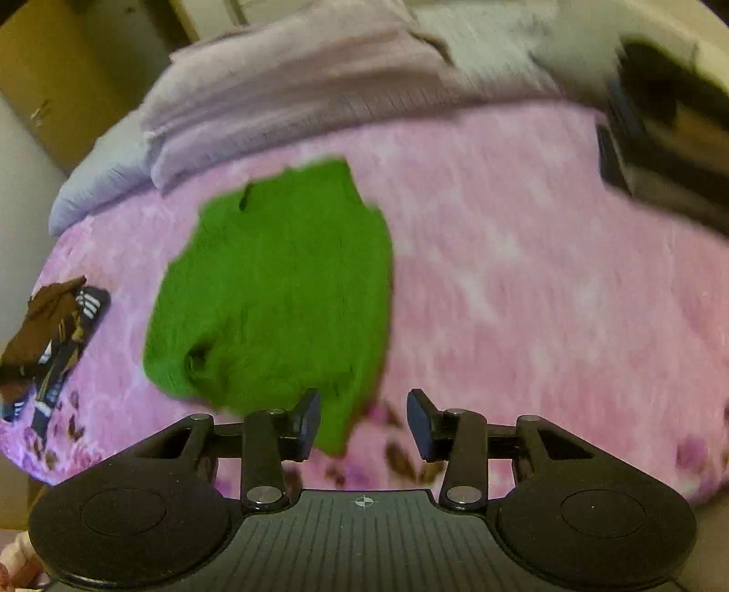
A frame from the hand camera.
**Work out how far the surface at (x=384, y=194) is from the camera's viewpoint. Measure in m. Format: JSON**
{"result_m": 0.560}

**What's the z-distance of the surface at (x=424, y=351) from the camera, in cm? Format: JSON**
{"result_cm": 40.6}

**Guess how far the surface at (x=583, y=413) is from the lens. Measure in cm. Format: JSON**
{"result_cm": 32.0}

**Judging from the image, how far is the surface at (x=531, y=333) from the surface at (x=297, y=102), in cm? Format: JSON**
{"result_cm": 63.9}

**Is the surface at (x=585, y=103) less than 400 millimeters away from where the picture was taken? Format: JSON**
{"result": false}

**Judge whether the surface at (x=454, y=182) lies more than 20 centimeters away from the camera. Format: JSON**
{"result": true}

